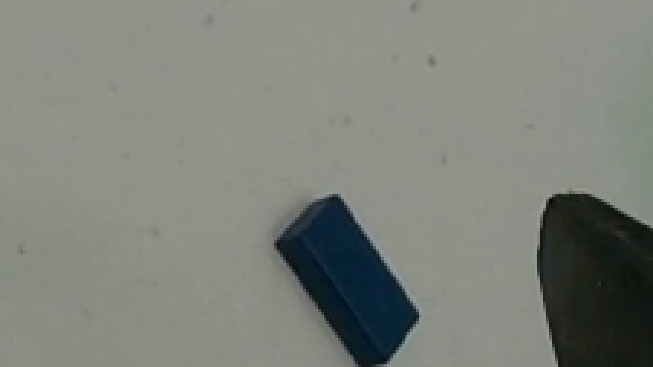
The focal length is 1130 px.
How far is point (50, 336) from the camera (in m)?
0.343
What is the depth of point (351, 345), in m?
0.418
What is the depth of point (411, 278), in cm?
45.7
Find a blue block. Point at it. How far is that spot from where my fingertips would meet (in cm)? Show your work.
Where the fingertips would meet: pixel (189, 273), depth ≈ 14.8 cm
Blue block: pixel (345, 278), depth ≈ 41.2 cm
Ahead = object depth − fingertip depth = 41.2 − 14.8 = 26.4 cm
Right of the fingertips ≈ 4.2 cm
Down from the fingertips ≈ 4.6 cm
Straight-line distance = √(ahead² + right² + down²) = √(26.4² + 4.2² + 4.6²) = 27.1 cm
